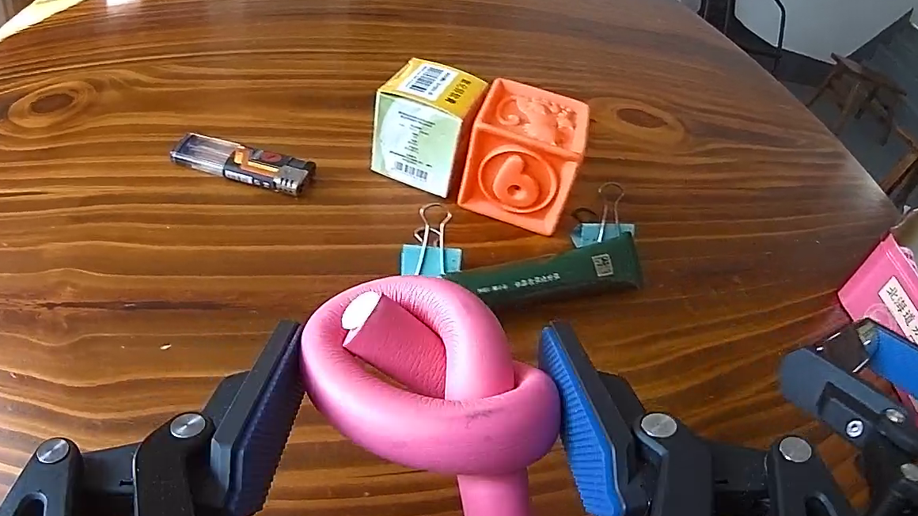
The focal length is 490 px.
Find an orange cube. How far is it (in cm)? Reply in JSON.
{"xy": [527, 144], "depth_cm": 21.8}
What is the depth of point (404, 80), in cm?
23.8
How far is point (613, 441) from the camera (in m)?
0.072
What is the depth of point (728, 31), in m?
1.919
